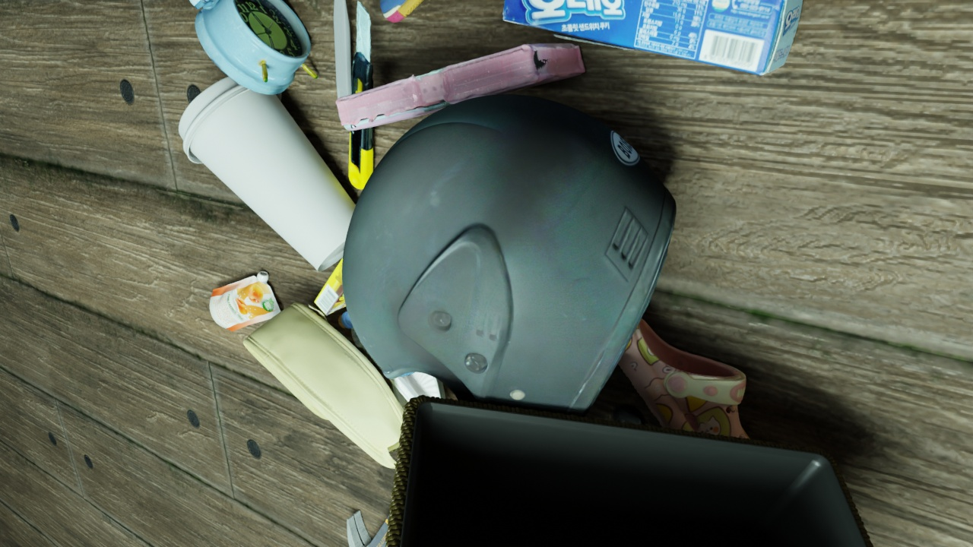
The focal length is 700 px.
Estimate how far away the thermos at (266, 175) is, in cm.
81.2
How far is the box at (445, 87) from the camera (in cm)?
64.9
